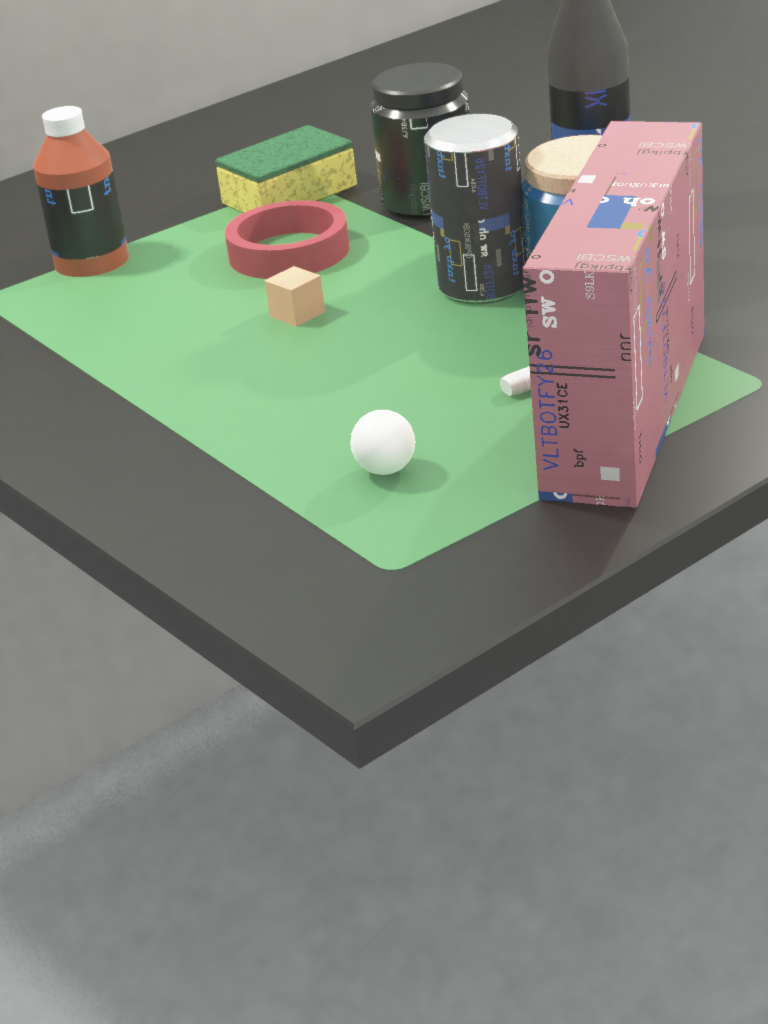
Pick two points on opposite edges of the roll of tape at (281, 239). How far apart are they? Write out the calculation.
Physical span ≈ 9.3 cm
Opposite edges: (227, 246), (347, 231)
Apparent span = √((347 - 227)² + (246 - 231)²) = 121 px
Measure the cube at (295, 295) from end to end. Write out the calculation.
Physical span ≈ 4.0 cm
Opposite edges: (268, 300), (322, 292)
Apparent span = √((322 - 268)² + (300 - 292)²) = 55 px
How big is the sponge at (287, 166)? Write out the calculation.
Physical span ≈ 11.4 cm
Opposite edges: (218, 178), (353, 156)
Apparent span = √((353 - 218)² + (178 - 156)²) = 137 px
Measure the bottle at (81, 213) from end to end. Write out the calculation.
Physical span ≈ 13.1 cm
Opposite edges: (60, 107), (94, 275)
Apparent span = √((94 - 60)² + (275 - 107)²) = 171 px
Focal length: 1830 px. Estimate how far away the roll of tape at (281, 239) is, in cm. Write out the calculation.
Depth = focal length · physical span / apparent span = 1830 · 9.3 / 121 = 140.7 cm
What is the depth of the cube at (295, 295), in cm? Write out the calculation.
Depth = focal length · physical span / apparent span = 1830 · 4.0 / 55 = 133.1 cm
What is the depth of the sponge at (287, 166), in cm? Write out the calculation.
Depth = focal length · physical span / apparent span = 1830 · 11.4 / 137 = 152.3 cm
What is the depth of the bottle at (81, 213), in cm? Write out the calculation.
Depth = focal length · physical span / apparent span = 1830 · 13.1 / 171 = 140.2 cm
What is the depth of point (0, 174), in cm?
167.6
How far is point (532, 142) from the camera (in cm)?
158.6
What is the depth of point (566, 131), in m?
1.369
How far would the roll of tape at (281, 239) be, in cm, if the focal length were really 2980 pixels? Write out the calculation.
Depth = focal length · physical span / apparent span = 2980 · 9.3 / 121 = 229.0 cm
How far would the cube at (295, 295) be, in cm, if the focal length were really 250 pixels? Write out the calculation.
Depth = focal length · physical span / apparent span = 250 · 4.0 / 55 = 18.2 cm
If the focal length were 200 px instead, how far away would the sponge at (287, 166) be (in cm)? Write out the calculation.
Depth = focal length · physical span / apparent span = 200 · 11.4 / 137 = 16.6 cm
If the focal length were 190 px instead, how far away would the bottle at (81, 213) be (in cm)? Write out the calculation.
Depth = focal length · physical span / apparent span = 190 · 13.1 / 171 = 14.6 cm
